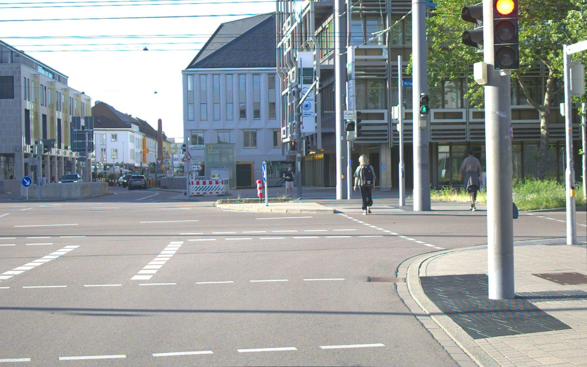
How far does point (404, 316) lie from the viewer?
10.5m

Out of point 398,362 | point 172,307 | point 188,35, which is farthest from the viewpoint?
point 188,35

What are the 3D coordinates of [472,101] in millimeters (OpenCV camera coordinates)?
(11629, -4974, 67480)

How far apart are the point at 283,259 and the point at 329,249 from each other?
207 cm

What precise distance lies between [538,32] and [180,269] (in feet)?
146

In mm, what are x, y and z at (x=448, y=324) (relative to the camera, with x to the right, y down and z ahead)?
(1496, 1367, 9960)

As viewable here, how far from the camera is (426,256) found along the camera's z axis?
17018 mm

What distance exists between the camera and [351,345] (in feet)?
29.3

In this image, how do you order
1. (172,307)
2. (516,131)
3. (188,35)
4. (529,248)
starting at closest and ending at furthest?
1. (172,307)
2. (529,248)
3. (188,35)
4. (516,131)

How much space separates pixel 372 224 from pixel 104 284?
491 inches

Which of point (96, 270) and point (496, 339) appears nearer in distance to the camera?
point (496, 339)

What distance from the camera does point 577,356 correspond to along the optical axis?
8.08 metres

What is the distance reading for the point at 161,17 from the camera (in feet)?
121

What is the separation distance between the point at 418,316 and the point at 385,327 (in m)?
0.91

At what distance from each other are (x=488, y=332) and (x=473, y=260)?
6720mm

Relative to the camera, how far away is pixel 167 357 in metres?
8.38

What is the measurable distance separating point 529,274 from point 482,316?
12.4ft

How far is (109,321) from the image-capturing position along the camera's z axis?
33.1ft

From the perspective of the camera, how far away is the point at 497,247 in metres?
18.7

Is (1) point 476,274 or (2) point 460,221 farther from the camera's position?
(2) point 460,221

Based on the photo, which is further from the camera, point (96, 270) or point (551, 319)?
point (96, 270)

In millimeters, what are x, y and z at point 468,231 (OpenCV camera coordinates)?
(3834, 1113, 22729)

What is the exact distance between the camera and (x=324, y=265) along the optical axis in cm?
1531
